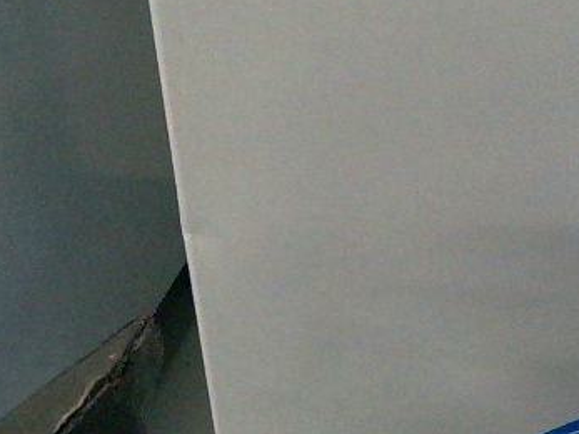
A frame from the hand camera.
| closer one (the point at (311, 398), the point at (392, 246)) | The point at (392, 246) |
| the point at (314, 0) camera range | 146 mm |
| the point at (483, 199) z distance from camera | 162 mm |
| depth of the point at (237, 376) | 209 mm |
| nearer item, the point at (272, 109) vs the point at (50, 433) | The point at (50, 433) |
